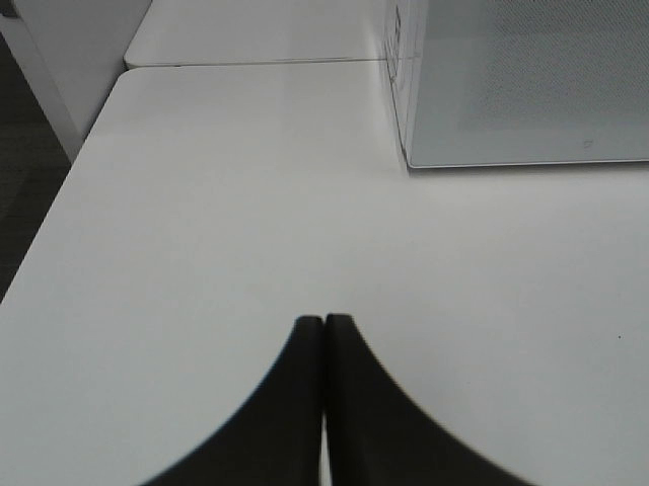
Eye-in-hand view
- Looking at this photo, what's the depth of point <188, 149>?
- Maybe 589 mm.
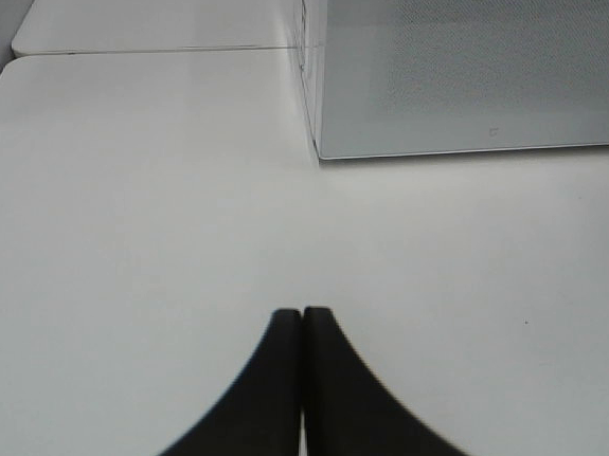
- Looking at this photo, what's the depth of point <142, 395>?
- Maybe 262 mm.
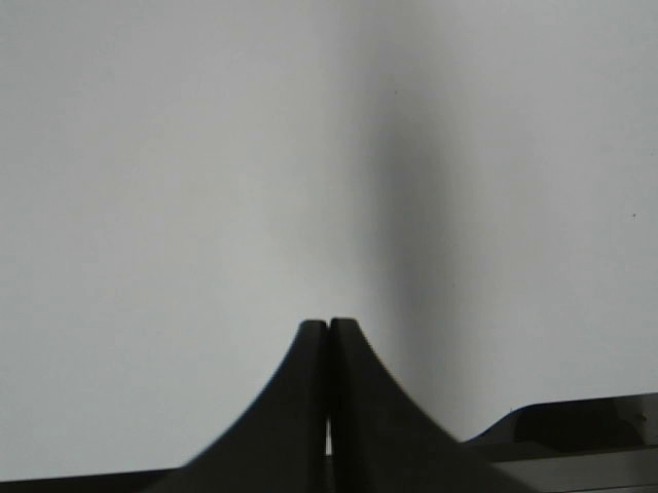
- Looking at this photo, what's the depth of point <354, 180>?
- Maybe 365 mm.
